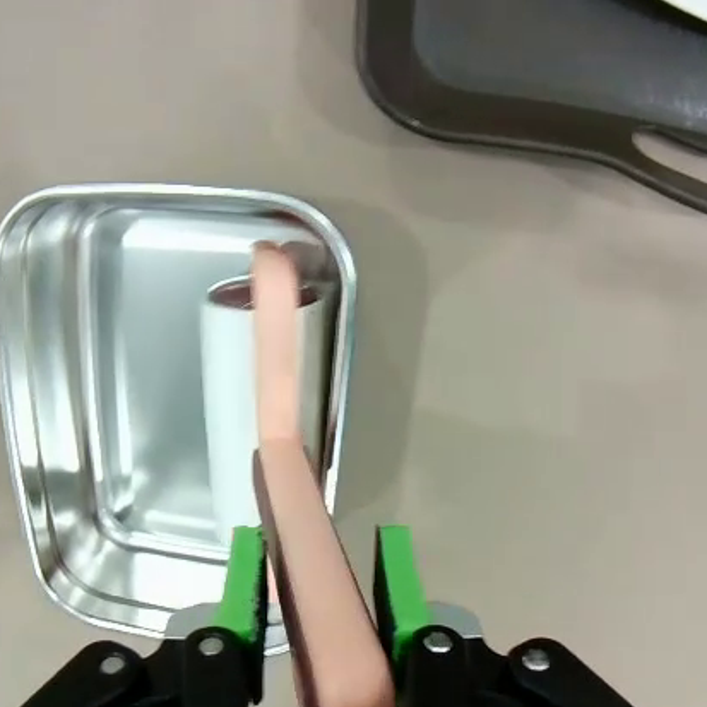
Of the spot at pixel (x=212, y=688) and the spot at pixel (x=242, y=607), the spot at pixel (x=242, y=607) is lower.
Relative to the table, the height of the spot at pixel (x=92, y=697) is 181 millimeters.
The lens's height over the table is 240 millimeters.
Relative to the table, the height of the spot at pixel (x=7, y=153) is 0 millimeters.
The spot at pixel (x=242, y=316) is 48 millimeters above the table.
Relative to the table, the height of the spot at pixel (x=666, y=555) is 0 millimeters.
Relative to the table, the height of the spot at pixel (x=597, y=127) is 16 millimeters.
